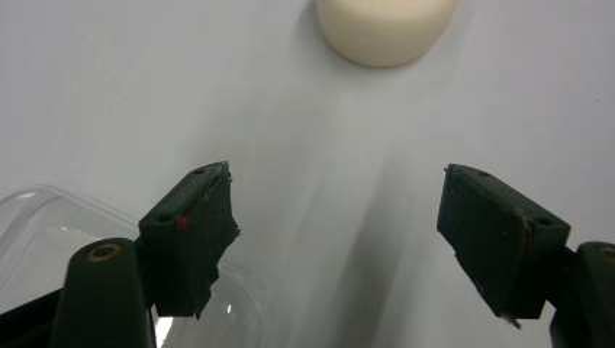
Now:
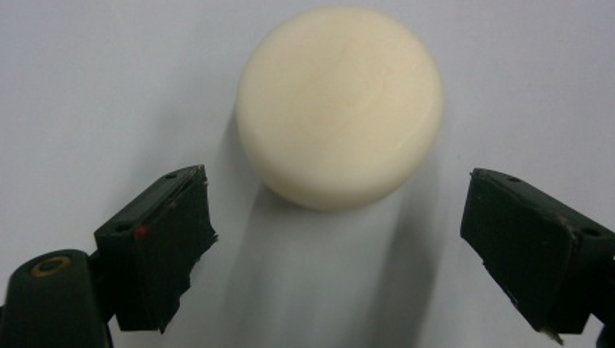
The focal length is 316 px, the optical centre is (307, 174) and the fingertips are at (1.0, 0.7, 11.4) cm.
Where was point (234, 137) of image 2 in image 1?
[311, 11]
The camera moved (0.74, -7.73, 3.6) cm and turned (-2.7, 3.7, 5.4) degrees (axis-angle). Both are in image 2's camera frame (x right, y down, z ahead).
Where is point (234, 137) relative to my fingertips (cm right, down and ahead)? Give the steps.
In image 1: (311, 11)
Lens distortion: small
With the camera's turn undone = (311, 11) rotated by (2.7, -3.7, -5.4) degrees = (274, -7)
Parallax in y = -7 - 137 = -144 px
Pixels from centre = -7 - 174 = -181 px
Depth = (focal length · move down - pixels from centre · move ahead) / parallax = (316 · (-7.73) - (-181) · 3.6) / (-144) = (-2442.68 - (-651.6)) / (-144) = -1791.08 / (-144) = 12.4 cm
Right of the camera = (x - centre x) · depth / focal length = (234 - 307) · 12.4 / 316 = -2.9 cm
Down from the camera = (y - centre y) · depth / focal length = (137 - 174) · 12.4 / 316 = -1.5 cm
Offset = (right, down, depth) - fingertips = (-2.9, -1.5, 12.4) - (1.0, 0.7, 11.4) = (-3.9, -2.2, 1.0) cm
Is that point where the fingertips would close? no
